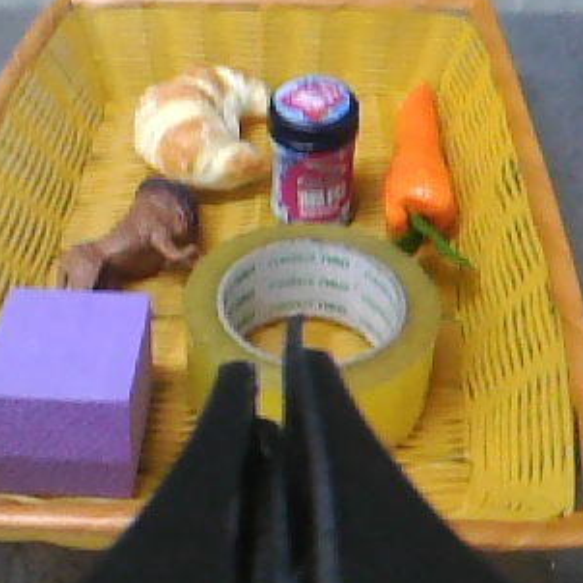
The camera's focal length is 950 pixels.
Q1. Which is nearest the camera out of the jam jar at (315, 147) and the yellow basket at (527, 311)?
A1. the yellow basket

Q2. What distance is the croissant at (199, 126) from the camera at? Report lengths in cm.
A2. approx. 53.7 cm

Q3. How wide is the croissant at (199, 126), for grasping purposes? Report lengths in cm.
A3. approx. 6.7 cm

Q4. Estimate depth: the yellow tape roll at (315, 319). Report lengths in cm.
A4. approx. 47.0 cm

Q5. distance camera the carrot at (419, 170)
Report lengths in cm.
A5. approx. 50.7 cm

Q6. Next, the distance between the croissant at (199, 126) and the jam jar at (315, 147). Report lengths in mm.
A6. approx. 82 mm

